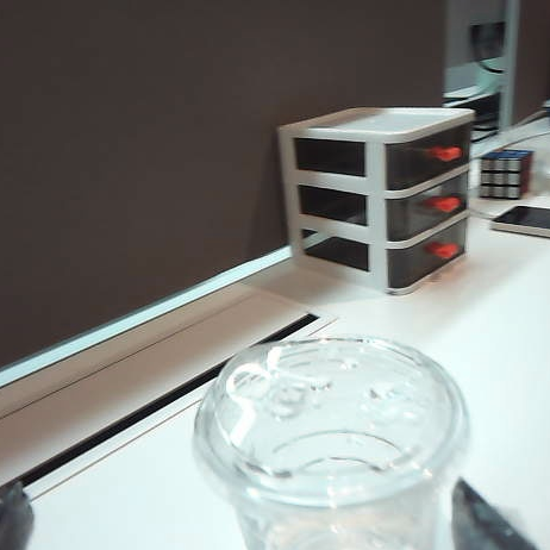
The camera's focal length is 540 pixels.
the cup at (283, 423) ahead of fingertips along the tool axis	7.5 centimeters
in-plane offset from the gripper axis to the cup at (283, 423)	0.6 centimeters right, 5.2 centimeters down
